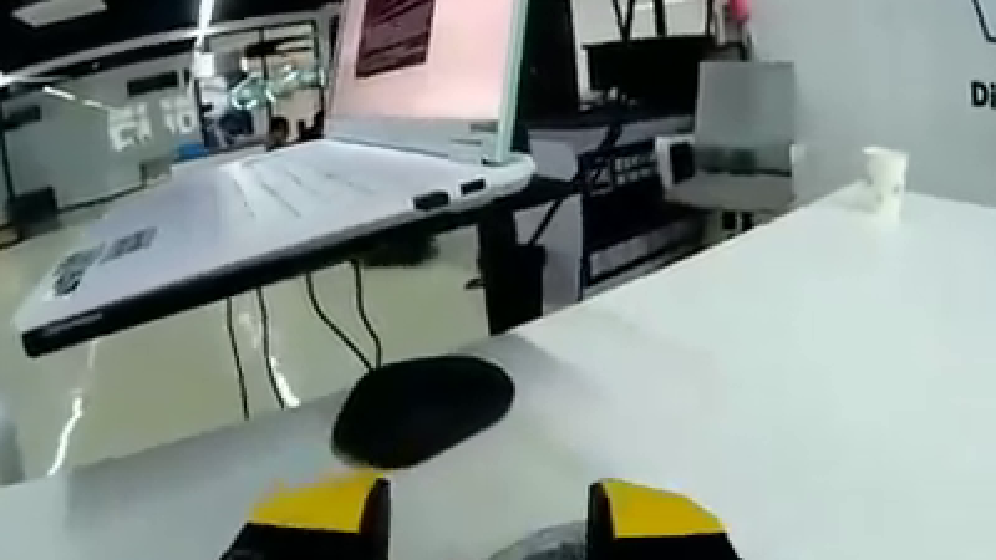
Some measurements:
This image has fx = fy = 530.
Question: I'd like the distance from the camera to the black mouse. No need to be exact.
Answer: 26cm

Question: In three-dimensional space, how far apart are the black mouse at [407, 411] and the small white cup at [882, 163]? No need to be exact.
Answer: 65cm

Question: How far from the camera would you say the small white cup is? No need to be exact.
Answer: 52cm

